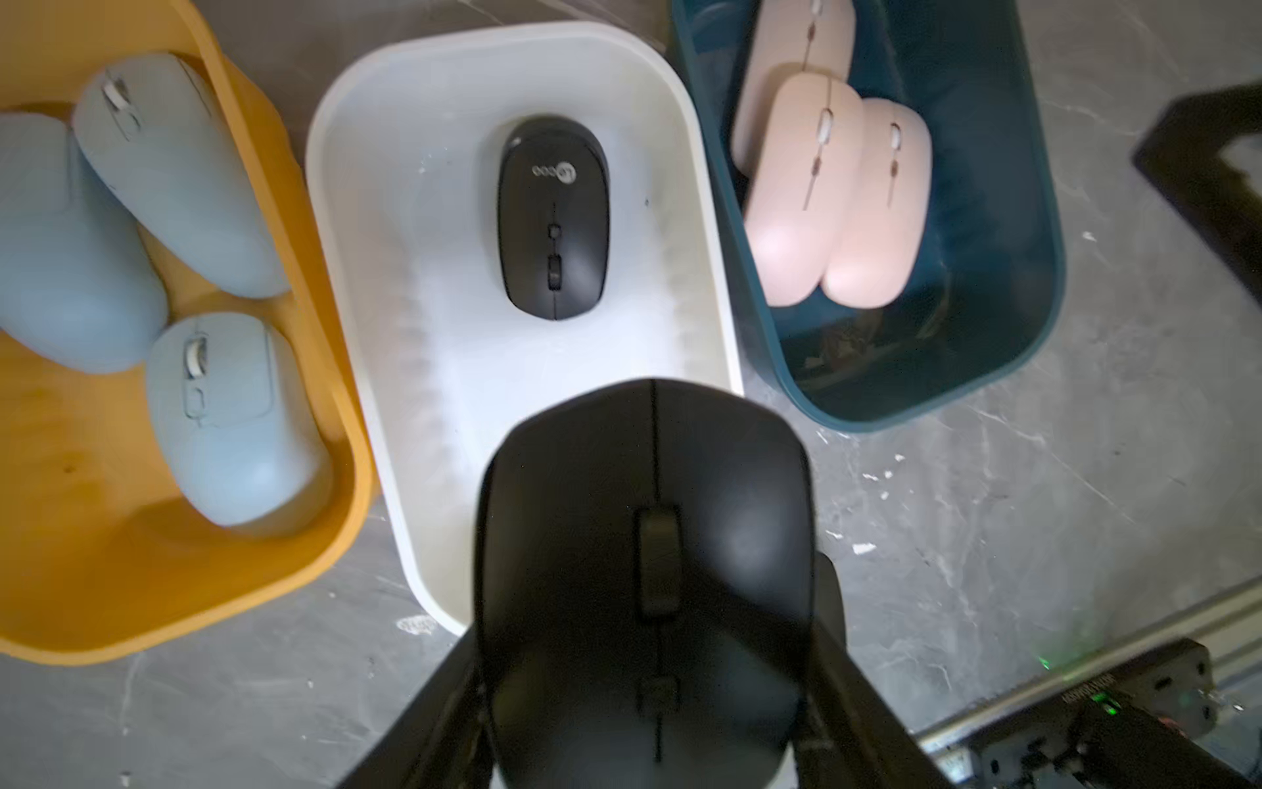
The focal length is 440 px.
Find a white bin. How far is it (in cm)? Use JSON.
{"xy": [462, 365], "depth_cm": 24.8}
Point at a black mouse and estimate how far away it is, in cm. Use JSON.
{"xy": [554, 171], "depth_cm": 22.0}
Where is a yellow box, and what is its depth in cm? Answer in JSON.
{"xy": [120, 571], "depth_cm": 22.1}
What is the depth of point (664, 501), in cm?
6.9
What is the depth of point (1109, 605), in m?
0.329
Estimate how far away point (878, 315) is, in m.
0.279
